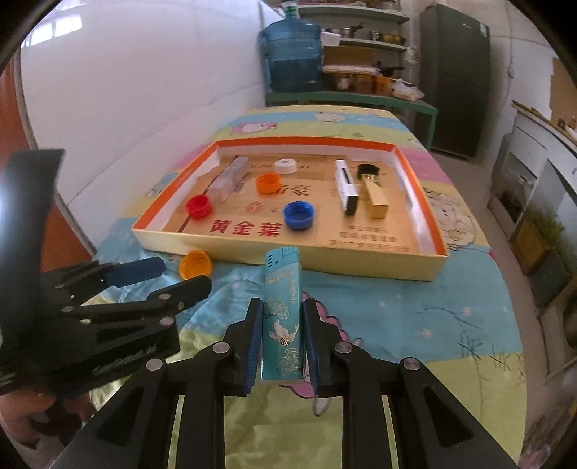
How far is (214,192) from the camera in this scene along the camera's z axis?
0.811ft

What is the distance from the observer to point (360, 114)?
0.54 meters

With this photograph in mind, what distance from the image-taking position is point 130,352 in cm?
7.3

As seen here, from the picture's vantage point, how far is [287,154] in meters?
0.34

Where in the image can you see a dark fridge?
(458, 75)

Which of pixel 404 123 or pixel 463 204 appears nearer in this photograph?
pixel 463 204

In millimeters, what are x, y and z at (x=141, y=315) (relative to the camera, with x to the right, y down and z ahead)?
(-78, 37, 99)

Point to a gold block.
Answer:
(375,196)

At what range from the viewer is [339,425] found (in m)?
0.10

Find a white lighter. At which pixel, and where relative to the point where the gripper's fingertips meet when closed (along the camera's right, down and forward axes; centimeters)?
[346,191], offset (6.2, -9.3, 8.7)

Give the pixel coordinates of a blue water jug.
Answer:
(290,53)

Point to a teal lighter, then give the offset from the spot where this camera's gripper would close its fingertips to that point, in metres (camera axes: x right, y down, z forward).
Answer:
(281,307), offset (-0.002, -0.004, -0.012)

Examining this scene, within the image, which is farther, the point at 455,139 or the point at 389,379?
the point at 455,139

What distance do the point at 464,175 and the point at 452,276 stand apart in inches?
71.83

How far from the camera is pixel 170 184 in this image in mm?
251

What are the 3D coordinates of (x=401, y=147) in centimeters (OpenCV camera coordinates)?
(23.1, -19.7, 36.2)

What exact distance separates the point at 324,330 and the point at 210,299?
0.11 metres

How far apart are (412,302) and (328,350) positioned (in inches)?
4.43

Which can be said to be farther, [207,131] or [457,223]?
[207,131]

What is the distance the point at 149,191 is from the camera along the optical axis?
0.32 metres

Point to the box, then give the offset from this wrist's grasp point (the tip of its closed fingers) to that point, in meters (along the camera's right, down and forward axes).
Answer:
(324, 265), offset (0.030, -0.022, 0.043)

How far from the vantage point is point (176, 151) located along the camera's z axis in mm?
392

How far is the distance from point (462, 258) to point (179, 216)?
32.6 centimetres
